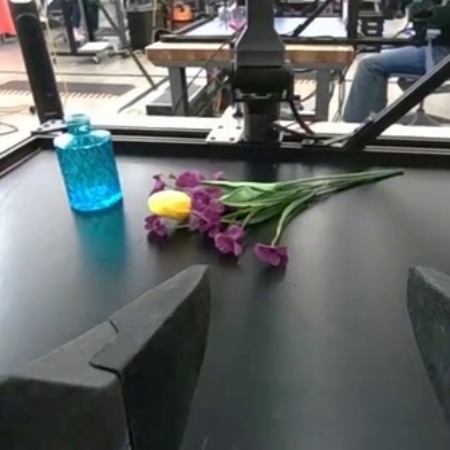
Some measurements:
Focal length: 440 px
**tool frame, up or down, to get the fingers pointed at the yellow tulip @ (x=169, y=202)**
down

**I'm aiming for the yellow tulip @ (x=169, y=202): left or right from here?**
left

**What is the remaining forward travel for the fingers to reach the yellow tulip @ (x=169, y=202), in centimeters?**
about 35.5 centimeters

